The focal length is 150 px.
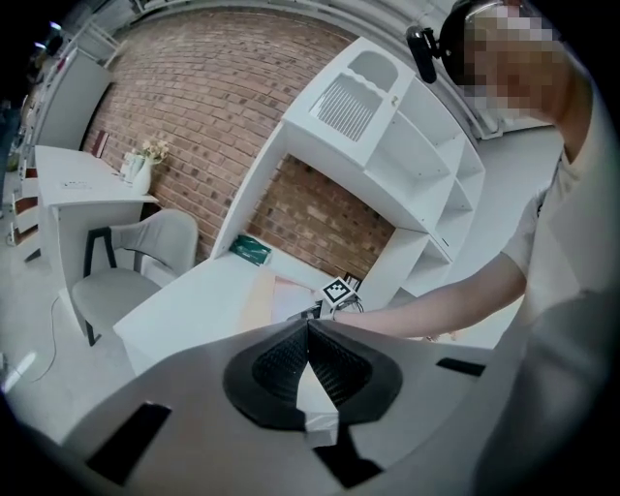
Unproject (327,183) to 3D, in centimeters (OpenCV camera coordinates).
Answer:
(10.6, -34.4, 72.4)

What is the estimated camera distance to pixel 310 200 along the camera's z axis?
736mm

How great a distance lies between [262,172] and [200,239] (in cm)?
55.0

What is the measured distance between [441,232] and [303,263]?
2.759ft

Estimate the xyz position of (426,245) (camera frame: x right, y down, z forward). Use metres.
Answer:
(0.593, -0.018, 0.611)

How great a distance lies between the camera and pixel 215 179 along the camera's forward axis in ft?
2.128

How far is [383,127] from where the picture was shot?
14.91 inches

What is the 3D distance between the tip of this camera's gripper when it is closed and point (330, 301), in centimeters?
22.5

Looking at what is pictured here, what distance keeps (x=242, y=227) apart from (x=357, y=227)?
0.604 m

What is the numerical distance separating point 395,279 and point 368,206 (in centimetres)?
42.3

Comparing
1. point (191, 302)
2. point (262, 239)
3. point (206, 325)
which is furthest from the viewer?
point (262, 239)

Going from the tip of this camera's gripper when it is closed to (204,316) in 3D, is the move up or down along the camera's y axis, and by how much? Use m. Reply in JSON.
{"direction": "down", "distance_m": 0.088}

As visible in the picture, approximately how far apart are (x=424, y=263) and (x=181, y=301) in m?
1.091

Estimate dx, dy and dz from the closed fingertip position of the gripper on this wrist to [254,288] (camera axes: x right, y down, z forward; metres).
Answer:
(-0.144, 0.047, 0.245)

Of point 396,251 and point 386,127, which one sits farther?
point 396,251

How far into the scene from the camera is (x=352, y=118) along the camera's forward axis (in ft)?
1.227

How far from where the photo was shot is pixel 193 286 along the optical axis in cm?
30.3

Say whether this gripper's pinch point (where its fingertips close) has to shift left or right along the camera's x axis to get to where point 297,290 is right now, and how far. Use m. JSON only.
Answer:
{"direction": "left", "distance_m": 0.045}

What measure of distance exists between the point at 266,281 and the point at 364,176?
0.470m

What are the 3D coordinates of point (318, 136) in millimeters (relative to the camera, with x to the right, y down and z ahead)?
(32, -341, 376)

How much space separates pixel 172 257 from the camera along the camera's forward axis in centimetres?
57.4

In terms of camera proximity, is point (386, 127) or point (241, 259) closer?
point (386, 127)

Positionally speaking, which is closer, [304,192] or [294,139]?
[294,139]

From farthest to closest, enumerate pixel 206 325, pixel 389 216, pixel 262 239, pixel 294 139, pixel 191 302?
pixel 262 239, pixel 389 216, pixel 294 139, pixel 191 302, pixel 206 325

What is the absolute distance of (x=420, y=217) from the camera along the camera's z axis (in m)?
0.585

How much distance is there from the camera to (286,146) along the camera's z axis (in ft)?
1.756

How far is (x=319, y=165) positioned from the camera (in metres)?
0.572
